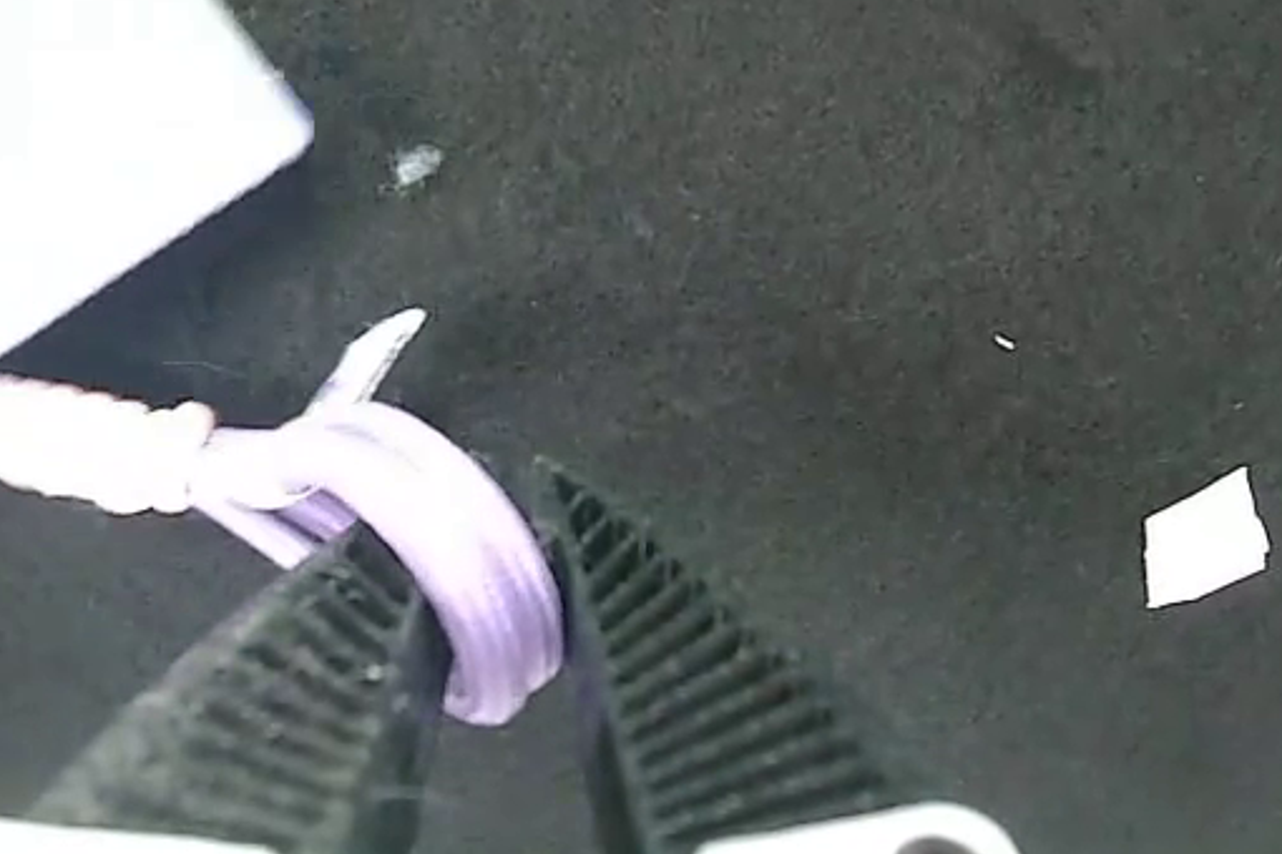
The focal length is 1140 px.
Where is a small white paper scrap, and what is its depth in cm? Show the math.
Pixel: (1200, 541)
Edges: (1143, 567), (1258, 516)
Apparent span = sqrt((1258 - 1143)**2 + (567 - 516)**2) = 126 px
True span ~ 2.4 cm
Depth = focal length * true span / apparent span = 1140 * 2.4 / 126 = 21.7 cm
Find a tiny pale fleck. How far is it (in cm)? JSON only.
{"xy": [413, 164], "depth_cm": 18.3}
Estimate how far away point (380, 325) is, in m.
0.19
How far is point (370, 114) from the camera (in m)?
0.18
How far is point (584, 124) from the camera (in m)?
0.18
